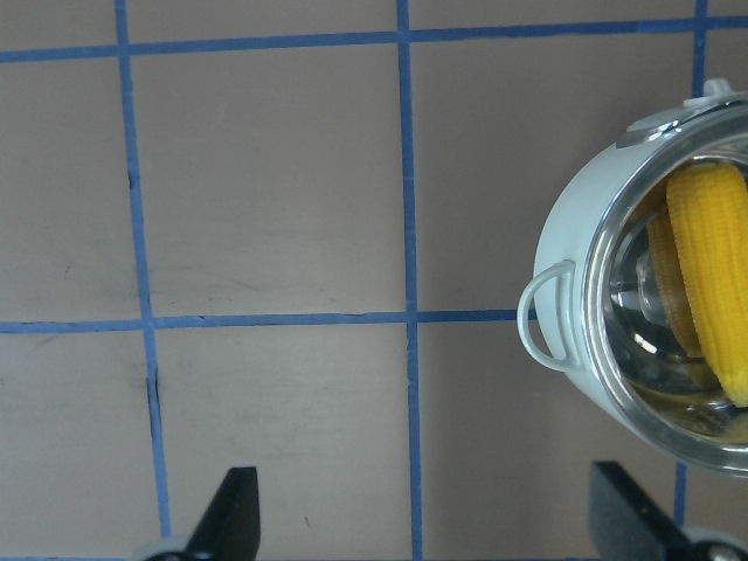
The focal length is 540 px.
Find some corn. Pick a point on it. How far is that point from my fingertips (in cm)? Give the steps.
Where the fingertips would meet: pixel (418, 476), depth ~ 16.0 cm
Corn: pixel (707, 195), depth ~ 36.7 cm
Ahead = object depth - fingertip depth = 36.7 - 16.0 = 20.7 cm
Right of the fingertips ~ 21.2 cm
Down from the fingertips ~ -11.5 cm
Straight-line distance = sqrt(ahead**2 + right**2 + down**2) = sqrt(20.7**2 + 21.2**2 + (-11.5)**2) = 31.8 cm
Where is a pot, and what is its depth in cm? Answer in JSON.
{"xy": [703, 423], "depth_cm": 39.4}
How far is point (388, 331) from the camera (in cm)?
48.3
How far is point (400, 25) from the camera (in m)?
0.450
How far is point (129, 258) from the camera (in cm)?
48.6
